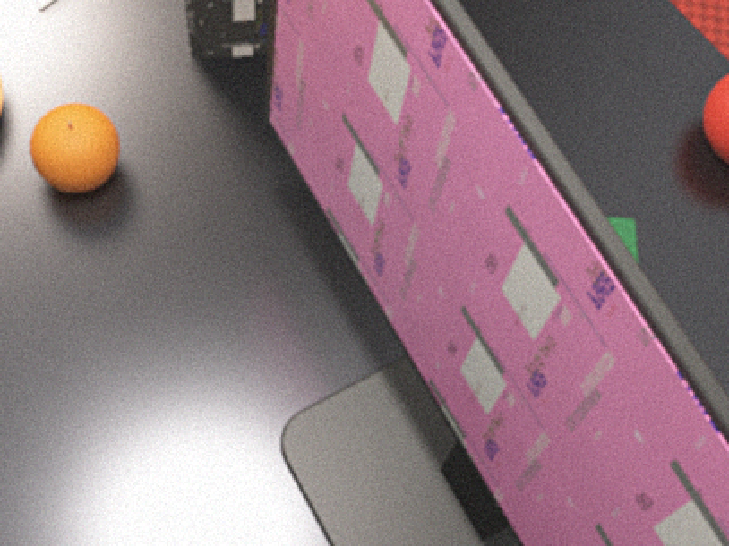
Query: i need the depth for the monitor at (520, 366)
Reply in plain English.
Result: The monitor at (520, 366) sits about 27.0 inches away.
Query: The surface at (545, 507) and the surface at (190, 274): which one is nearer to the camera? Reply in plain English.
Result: The surface at (545, 507) is closer.
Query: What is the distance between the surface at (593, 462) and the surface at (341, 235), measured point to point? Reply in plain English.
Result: approx 10.9 inches
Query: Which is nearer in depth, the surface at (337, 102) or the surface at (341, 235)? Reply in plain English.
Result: Going with the surface at (337, 102).
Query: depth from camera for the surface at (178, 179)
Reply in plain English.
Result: The surface at (178, 179) sits about 40.8 inches away.
